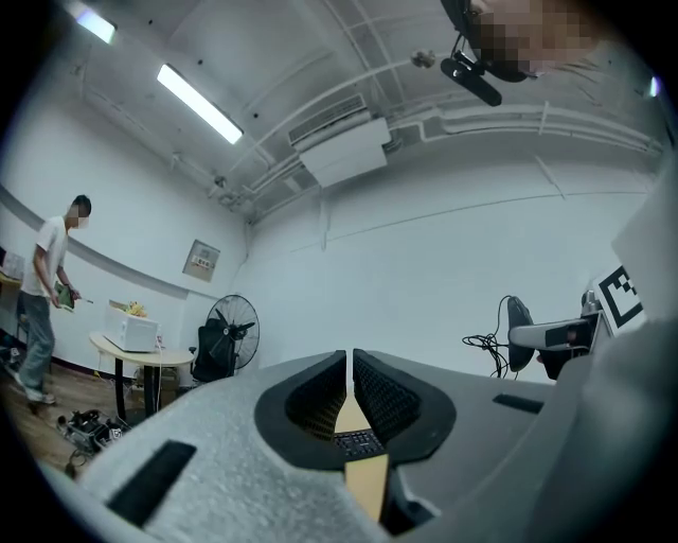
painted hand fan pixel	not in frame
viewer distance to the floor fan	1.4 m
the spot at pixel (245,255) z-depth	2.6 m
